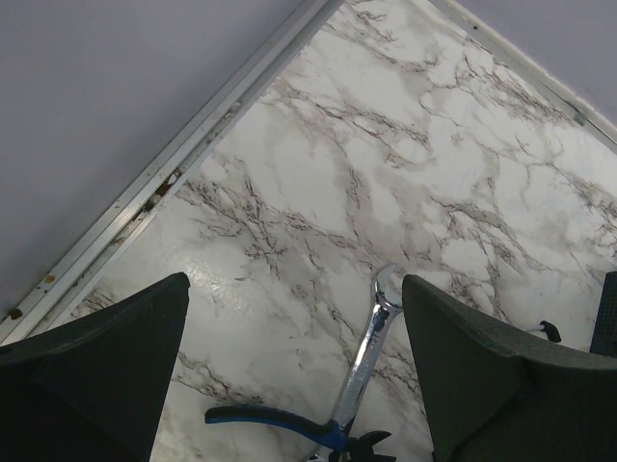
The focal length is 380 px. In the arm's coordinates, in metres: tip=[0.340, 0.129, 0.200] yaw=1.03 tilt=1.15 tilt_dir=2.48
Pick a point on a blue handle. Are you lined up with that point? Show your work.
Blue handle: pixel (329, 435)
Spot straight below the gripper: (247, 312)
Error right in the image ≈ 0.068 m
Error up in the image ≈ -0.098 m
Image right, in the arm's axes = (cos(yaw), sin(yaw)) = (cos(1.03), sin(1.03)) = (0.515, 0.857)
Image up, in the arm's axes = (-sin(yaw), cos(yaw)) = (-0.857, 0.515)
Move = error right × image right + error up × image up = 0.068 × (0.515, 0.857) + (-0.098) × (-0.857, 0.515) = (0.119, 0.008) m
New position = tip + move = (0.340, 0.129) + (0.119, 0.008) = (0.459, 0.137) m
Length of the move = √(0.119² + 0.008²) = 0.119 m
Lined up (within 0.02 m)? 0.119 ≥ 0.02, so no
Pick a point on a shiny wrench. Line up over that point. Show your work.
Shiny wrench: pixel (387, 302)
Spot straight below the gripper: (247, 312)
Error right in the image ≈ 0.128 m
Error up in the image ≈ 0.010 m
Image right, in the arm's axes = (cos(yaw), sin(yaw)) = (cos(1.03), sin(1.03)) = (0.515, 0.857)
Image up, in the arm's axes = (-sin(yaw), cos(yaw)) = (-0.857, 0.515)
Move = error right × image right + error up × image up = 0.128 × (0.515, 0.857) + 0.010 × (-0.857, 0.515) = (0.057, 0.115) m
New position = tip + move = (0.340, 0.129) + (0.057, 0.115) = (0.397, 0.244) m
Length of the move = √(0.057² + 0.115²) = 0.128 m
Lined up already (within 0.02 m)? 0.128 ≥ 0.02, so no
